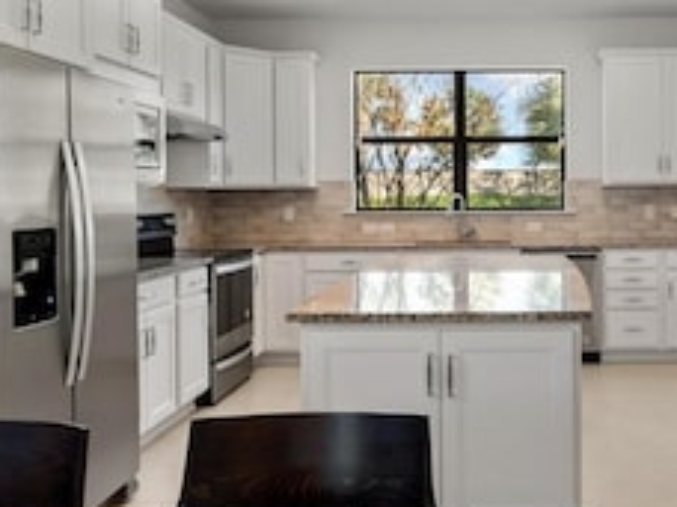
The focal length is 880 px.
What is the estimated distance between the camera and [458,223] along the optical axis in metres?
6.81

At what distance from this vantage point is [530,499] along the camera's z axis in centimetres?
286

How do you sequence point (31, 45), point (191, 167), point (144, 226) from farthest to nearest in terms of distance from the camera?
1. point (191, 167)
2. point (144, 226)
3. point (31, 45)

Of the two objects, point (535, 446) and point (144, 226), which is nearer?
point (535, 446)

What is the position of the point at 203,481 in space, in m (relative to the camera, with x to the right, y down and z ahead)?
(-0.23, 0.41, 1.74)

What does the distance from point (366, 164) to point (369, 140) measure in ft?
0.62

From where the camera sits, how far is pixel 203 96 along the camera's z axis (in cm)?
590

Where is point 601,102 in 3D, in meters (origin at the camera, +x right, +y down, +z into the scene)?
(2.02, -1.16, 6.48)

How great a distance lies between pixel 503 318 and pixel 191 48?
3.60 m

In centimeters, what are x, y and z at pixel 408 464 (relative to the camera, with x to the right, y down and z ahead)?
(14, 39, 168)

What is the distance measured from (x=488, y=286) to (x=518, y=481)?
763mm

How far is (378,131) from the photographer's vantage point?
693 centimetres

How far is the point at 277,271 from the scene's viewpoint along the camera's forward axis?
652cm

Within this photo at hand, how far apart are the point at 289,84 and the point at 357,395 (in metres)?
4.13

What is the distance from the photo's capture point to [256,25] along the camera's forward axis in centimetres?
688

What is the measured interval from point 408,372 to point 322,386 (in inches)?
10.9

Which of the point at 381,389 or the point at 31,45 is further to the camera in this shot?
the point at 31,45

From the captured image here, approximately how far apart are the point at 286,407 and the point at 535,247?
238cm

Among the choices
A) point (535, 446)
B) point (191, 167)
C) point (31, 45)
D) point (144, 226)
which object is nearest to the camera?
point (535, 446)

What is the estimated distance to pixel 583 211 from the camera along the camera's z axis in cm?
667

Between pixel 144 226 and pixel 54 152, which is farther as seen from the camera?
pixel 144 226

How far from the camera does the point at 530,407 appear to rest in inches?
111

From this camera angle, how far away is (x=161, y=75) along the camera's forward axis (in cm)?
506
